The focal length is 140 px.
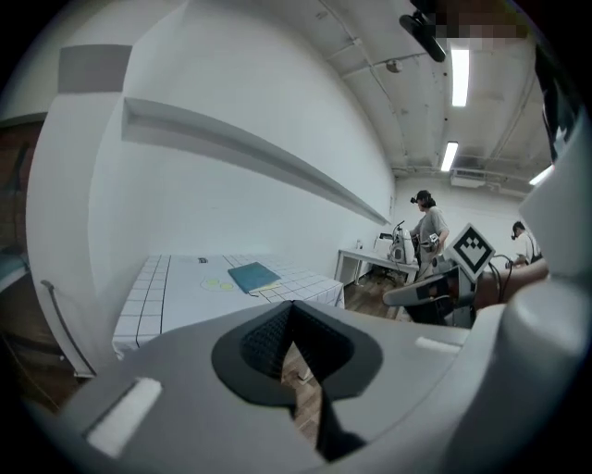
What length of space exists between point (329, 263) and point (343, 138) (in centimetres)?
149.9

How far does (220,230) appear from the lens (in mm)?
769

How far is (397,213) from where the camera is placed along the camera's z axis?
13.254 feet

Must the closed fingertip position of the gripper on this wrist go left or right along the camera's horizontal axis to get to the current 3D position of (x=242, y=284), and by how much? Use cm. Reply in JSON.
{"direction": "left", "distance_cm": 18.9}

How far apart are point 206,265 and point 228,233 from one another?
0.260 metres

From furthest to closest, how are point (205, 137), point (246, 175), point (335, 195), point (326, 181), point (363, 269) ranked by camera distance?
point (363, 269) > point (335, 195) > point (326, 181) > point (246, 175) > point (205, 137)

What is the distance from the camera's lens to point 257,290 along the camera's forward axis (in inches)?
18.02

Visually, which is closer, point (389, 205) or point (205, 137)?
point (205, 137)

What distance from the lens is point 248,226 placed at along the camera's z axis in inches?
35.27

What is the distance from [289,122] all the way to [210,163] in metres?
0.585

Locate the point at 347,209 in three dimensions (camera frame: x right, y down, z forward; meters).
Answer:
(0.744, -0.358, 1.854)

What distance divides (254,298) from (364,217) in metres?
2.526

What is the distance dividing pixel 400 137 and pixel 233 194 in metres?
3.426

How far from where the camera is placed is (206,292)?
0.378 m

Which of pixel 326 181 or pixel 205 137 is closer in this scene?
pixel 205 137

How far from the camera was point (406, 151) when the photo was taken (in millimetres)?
2532

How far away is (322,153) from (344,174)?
1.422 ft

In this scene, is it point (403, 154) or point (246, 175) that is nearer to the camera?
point (246, 175)

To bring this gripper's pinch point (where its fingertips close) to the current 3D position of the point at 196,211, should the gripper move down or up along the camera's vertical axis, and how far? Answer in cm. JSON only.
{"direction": "up", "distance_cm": 18.2}

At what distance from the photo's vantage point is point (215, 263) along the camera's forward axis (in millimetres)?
643

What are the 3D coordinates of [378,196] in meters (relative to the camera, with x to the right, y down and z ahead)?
(1.708, -0.778, 2.505)

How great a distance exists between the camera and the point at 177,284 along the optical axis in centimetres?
36.7

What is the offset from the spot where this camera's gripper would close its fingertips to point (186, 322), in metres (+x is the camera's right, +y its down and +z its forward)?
(-0.243, 0.138, 0.121)

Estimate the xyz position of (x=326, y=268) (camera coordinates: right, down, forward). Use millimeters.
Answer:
(417, 424, 1704)

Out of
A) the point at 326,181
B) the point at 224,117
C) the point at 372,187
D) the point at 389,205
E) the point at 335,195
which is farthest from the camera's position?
the point at 389,205

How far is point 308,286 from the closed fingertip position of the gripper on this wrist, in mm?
480

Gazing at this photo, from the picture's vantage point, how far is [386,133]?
85.13 inches
